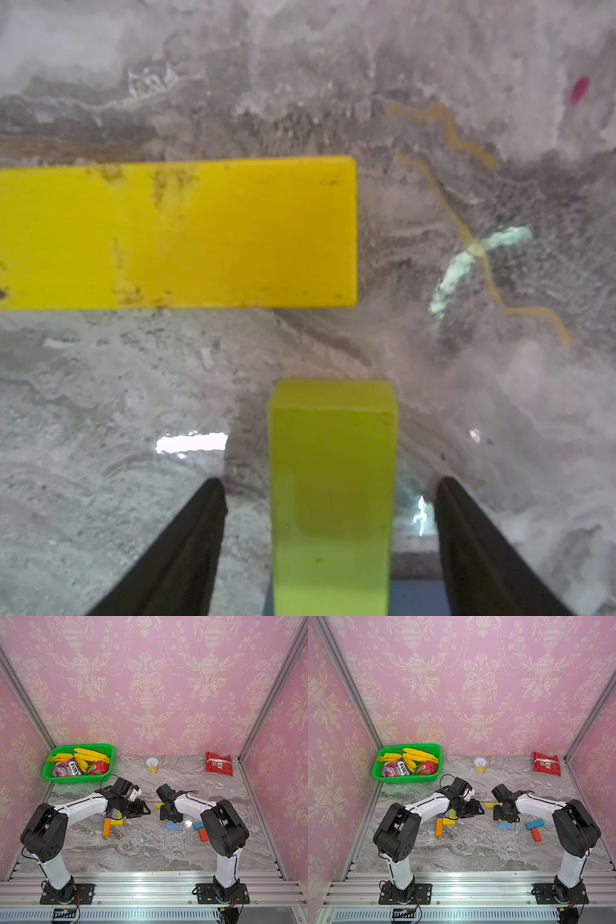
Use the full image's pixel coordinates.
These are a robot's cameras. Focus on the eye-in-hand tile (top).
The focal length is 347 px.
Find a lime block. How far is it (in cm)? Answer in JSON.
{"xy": [332, 437], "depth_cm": 7.9}
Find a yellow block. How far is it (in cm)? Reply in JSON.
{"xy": [152, 232], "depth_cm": 7.2}
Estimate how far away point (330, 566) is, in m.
0.087
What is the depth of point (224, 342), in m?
0.092
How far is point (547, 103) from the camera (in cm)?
7.7
